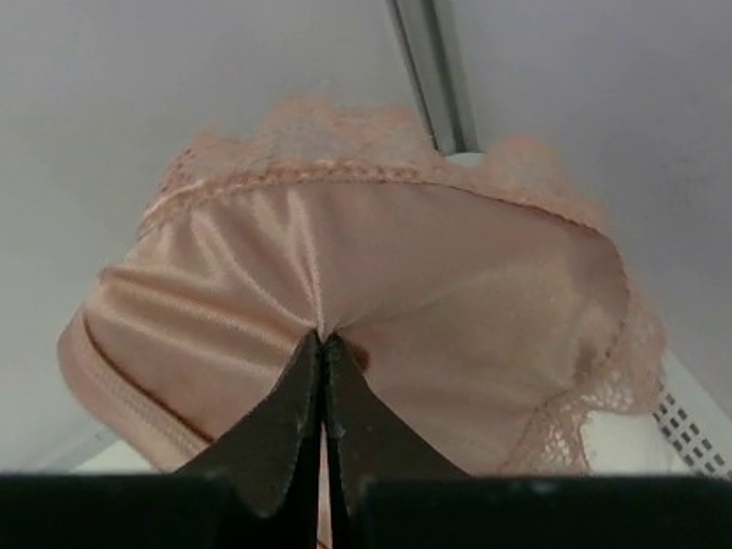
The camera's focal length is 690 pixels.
nearer item, pixel column 48, row 243 vs pixel column 338, row 380 = Pixel column 338, row 380.
range delta pixel column 11, row 379 minus pixel column 444, row 36 = 0.070 m.
distance camera to pixel column 710, row 134 = 0.258 m.
